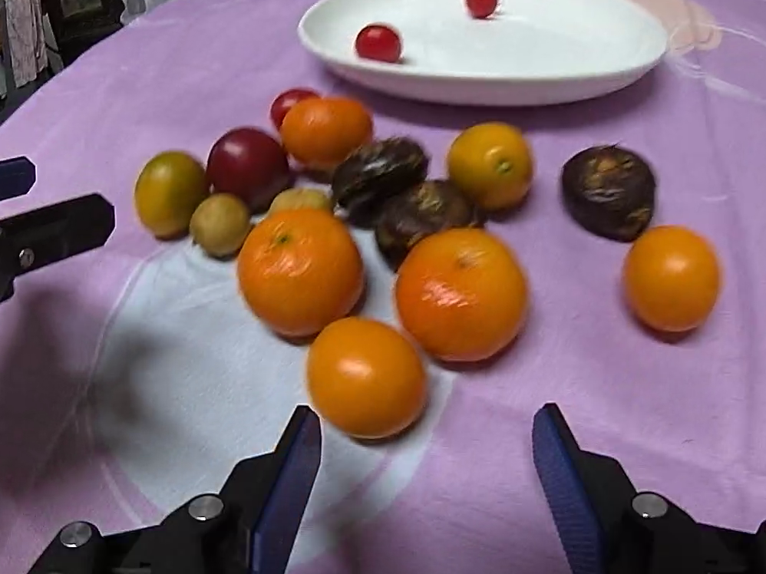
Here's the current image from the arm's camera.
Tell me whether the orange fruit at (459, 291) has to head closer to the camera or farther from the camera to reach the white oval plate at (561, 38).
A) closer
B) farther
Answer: B) farther
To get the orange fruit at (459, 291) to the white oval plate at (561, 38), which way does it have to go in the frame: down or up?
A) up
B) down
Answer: A) up
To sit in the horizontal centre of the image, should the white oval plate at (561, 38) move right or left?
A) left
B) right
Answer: A) left
